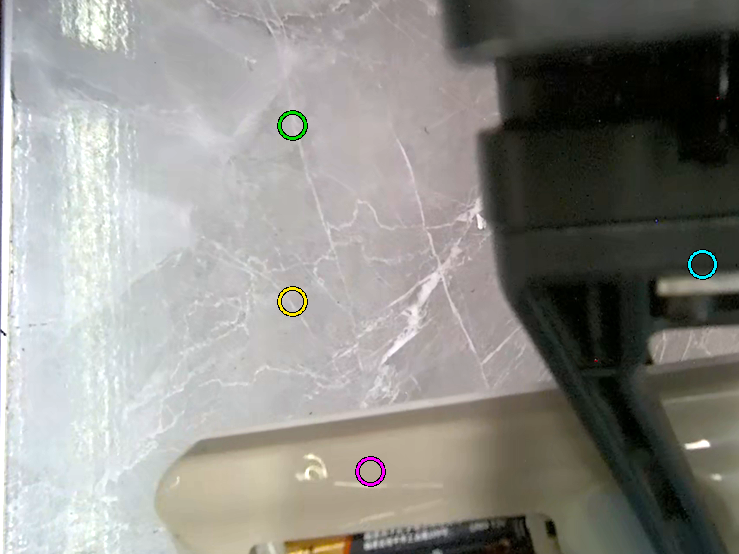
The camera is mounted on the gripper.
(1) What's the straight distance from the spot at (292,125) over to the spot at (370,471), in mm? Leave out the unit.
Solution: 219
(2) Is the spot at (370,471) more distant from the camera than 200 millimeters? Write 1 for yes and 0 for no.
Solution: 0
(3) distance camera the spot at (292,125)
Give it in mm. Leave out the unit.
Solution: 297
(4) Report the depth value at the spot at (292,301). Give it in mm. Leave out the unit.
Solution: 293
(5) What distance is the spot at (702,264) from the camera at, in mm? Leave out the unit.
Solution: 50
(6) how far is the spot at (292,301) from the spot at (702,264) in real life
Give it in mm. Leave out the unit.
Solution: 251
